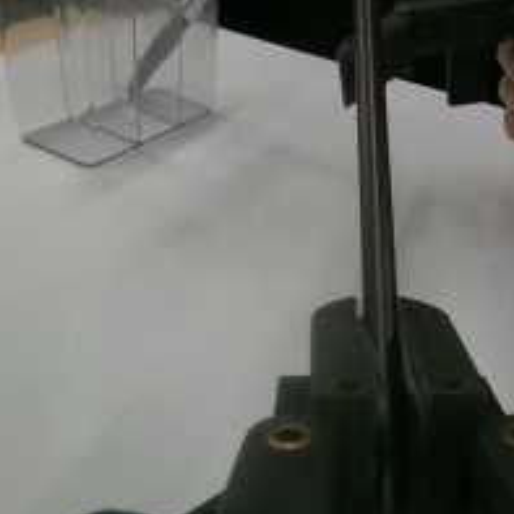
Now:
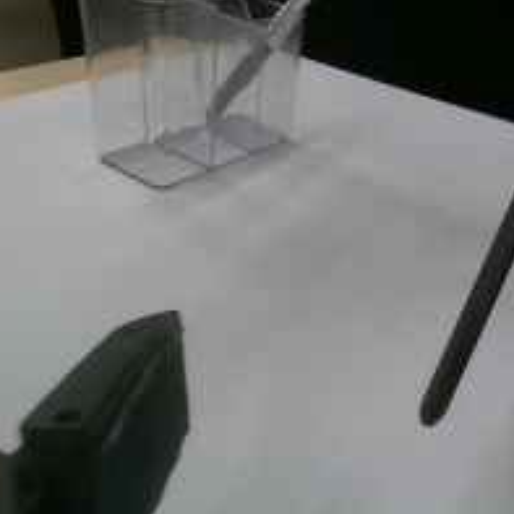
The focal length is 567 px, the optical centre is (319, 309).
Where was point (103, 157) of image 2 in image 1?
[26, 137]
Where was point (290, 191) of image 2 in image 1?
[219, 162]
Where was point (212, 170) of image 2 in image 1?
[140, 145]
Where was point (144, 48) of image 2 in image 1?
[61, 20]
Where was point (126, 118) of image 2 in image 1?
[47, 96]
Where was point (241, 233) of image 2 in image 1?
[175, 205]
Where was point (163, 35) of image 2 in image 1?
[79, 6]
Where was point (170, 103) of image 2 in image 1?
[92, 78]
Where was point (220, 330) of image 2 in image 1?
[164, 297]
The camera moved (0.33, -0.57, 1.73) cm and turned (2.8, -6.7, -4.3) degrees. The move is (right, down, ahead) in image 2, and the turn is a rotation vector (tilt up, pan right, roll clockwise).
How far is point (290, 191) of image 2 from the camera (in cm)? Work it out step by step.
Same point in image 1: (219, 162)
Lens distortion: small
With the camera's turn undone = (219, 162) rotated by (-2.8, 6.7, 4.3) degrees = (297, 188)
Shift in x = 297 - 290 = 7 px, too small to triangulate
Depth ≈ 35.0 cm
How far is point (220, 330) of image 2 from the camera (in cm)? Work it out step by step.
Same point in image 1: (164, 297)
Lens distortion: small
With the camera's turn undone = (164, 297) rotated by (-2.8, 6.7, 4.3) degrees = (234, 316)
Shift in x = 234 - 220 = 14 px
Pixels from centre = 234 - 319 = -85 px
Depth = (focal length * move right - pixels from centre * move ahead) / shift = (567 * 0.33 - (-85) * 1.73) / 14 = (187.11 - (-147.05)) / 14 = 334.16 / 14 = 23.9 cm
